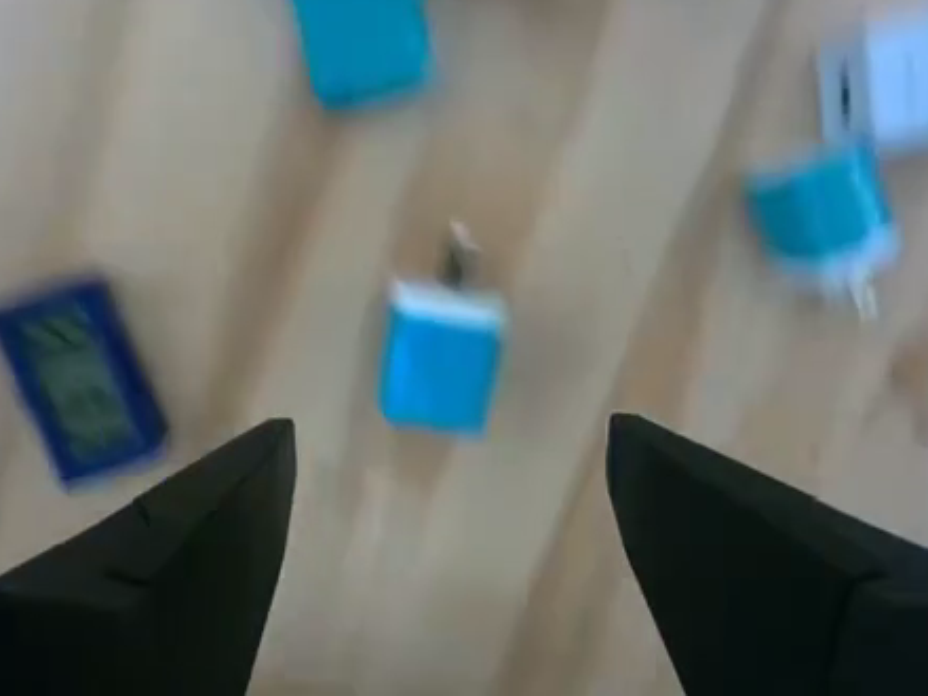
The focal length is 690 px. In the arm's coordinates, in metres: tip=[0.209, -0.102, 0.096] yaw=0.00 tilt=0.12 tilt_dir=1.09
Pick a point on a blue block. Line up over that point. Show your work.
Blue block: at (443, 330)
Spot straight below the gripper: (414, 322)
Error right in the picture ≈ 0.008 m
Error up in the picture ≈ -0.002 m
Picture right, in the arm's axes = (cos(yaw), sin(yaw)) = (cos(0.00), sin(0.00)) = (1.000, 0.000)
Picture up, in the arm's axes = (-sin(yaw), cos(yaw)) = (0.000, 1.000)
Move = error right * picture right + error up * picture up = 0.008 * (1.000, 0.000) + (-0.002) * (0.000, 1.000) = (0.008, -0.002) m
Target = tip + move = (0.209, -0.102) + (0.008, -0.002) = (0.217, -0.104) m
Length of the move = sqrt(0.008^2 + (-0.002)^2) = 0.008 m
Already lined up (within 0.02 m)? 0.008 < 0.02, so yes
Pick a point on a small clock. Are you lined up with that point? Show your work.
Small clock: at (83, 387)
Spot straight below the gripper: (414, 322)
Error right in the picture ≈ -0.100 m
Error up in the picture ≈ -0.024 m
Picture right, in the arm's axes = (cos(yaw), sin(yaw)) = (cos(0.00), sin(0.00)) = (1.000, 0.000)
Picture up, in the arm's axes = (-sin(yaw), cos(yaw)) = (0.000, 1.000)
Move = error right * picture right + error up * picture up = -0.100 * (1.000, 0.000) + (-0.024) * (0.000, 1.000) = (-0.100, -0.024) m
Target = tip + move = (0.209, -0.102) + (-0.100, -0.024) = (0.109, -0.126) m
Length of the move = sqrt((-0.100)^2 + (-0.024)^2) = 0.103 m
Lined up (within 0.02 m)? 0.103 >= 0.02, so no
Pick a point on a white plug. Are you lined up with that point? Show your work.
White plug: at (926, 83)
Spot straight below the gripper: (414, 322)
Error right in the picture ≈ 0.144 m
Error up in the picture ≈ 0.064 m
Picture right, in the arm's axes = (cos(yaw), sin(yaw)) = (cos(0.00), sin(0.00)) = (1.000, 0.000)
Picture up, in the arm's axes = (-sin(yaw), cos(yaw)) = (0.000, 1.000)
Move = error right * picture right + error up * picture up = 0.144 * (1.000, 0.000) + 0.064 * (0.000, 1.000) = (0.144, 0.064) m
Target = tip + move = (0.209, -0.102) + (0.144, 0.064) = (0.353, -0.038) m
Length of the move = sqrt(0.144^2 + 0.064^2) = 0.158 m
Lined up (within 0.02 m)? 0.158 >= 0.02, so no
